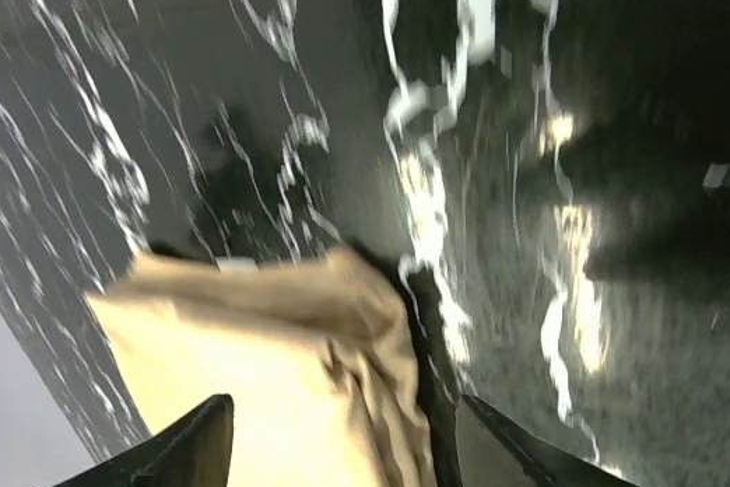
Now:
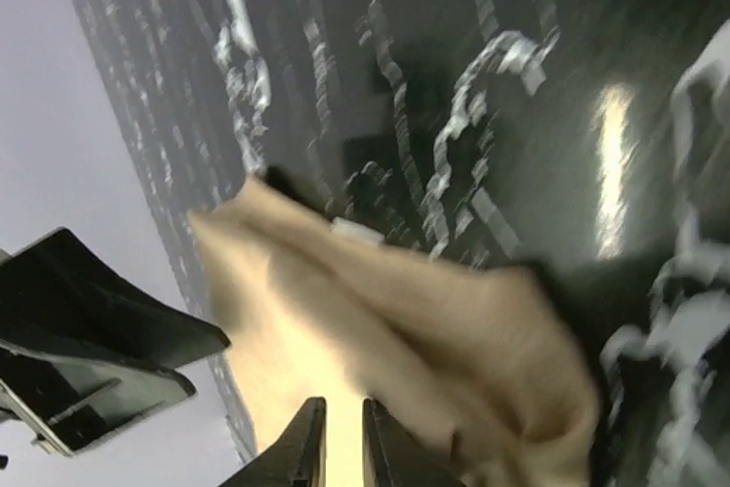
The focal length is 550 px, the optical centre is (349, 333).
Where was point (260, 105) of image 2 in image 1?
[138, 196]
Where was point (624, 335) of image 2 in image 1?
[404, 262]
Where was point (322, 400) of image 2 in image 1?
moved
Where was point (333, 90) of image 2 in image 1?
[198, 170]
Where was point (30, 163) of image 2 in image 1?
out of view
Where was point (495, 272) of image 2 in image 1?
[332, 254]
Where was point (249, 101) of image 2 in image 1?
[126, 196]
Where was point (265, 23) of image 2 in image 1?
[135, 134]
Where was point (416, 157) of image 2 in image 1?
[266, 202]
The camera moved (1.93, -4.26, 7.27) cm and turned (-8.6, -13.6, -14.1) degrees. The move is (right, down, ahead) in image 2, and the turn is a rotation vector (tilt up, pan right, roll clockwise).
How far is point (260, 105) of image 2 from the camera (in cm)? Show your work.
In image 1: (138, 196)
Lens distortion: small
With the camera's turn undone = (138, 196) rotated by (8.6, 13.6, 14.1) degrees = (318, 82)
Shift in x = 318 - 260 = 58 px
Pixels from centre = 318 - 349 = -31 px
Depth = (focal length × move right - pixels from centre × move ahead) / shift = (550 × 1.93 - (-31) × 7.27) / 58 = (1061.5 - (-225.37)) / 58 = 1286.87 / 58 = 22.2 cm
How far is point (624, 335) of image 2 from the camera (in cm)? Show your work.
In image 1: (404, 262)
Lens distortion: small
With the camera's turn undone = (404, 262) rotated by (8.6, 13.6, 14.1) degrees = (573, 204)
Shift in y = 204 - 335 = -131 px
Pixels from centre = 204 - 333 = -129 px
Depth = (focal length × move down - pixels from centre × move ahead) / shift = (550 × (-4.26) - (-129) × 7.27) / (-131) = (-2343 - (-937.83)) / (-131) = -1405.17 / (-131) = 10.7 cm
